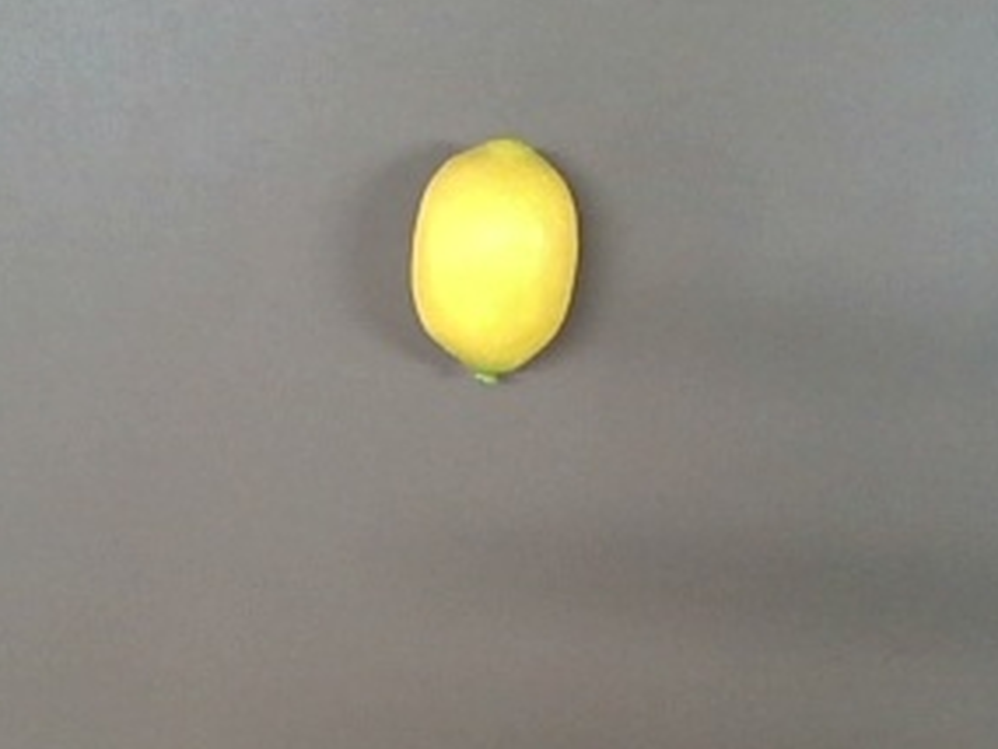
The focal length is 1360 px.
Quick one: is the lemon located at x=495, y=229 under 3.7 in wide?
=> Yes
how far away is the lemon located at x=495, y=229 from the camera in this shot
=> 49.3 cm
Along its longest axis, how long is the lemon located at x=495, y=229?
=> 8.9 cm
